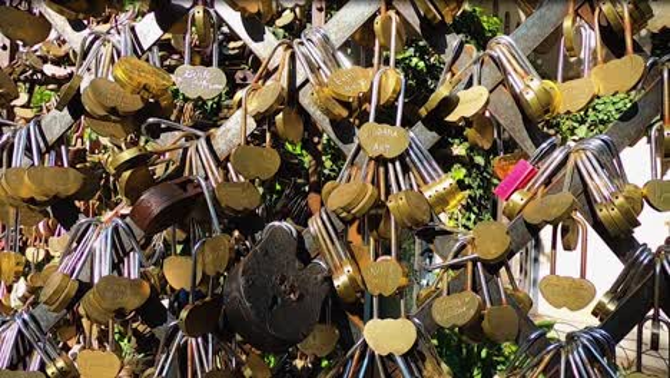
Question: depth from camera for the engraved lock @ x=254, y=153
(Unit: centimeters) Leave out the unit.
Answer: 121.1

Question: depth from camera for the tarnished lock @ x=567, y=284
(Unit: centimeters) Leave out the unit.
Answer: 110.6

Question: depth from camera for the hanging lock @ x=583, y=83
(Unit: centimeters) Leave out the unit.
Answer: 111.9

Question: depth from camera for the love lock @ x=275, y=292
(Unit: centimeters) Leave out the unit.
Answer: 117.5

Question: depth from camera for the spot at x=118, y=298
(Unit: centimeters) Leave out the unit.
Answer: 123.6

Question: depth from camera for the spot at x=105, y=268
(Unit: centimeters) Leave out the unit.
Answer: 128.3

